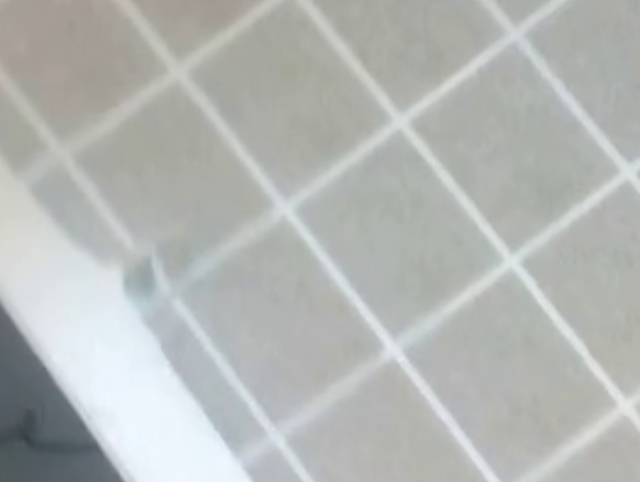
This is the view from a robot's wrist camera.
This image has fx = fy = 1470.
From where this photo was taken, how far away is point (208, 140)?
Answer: 39.7cm.
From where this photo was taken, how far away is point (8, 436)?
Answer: 39.9cm.
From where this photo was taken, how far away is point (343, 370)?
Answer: 38.7cm.
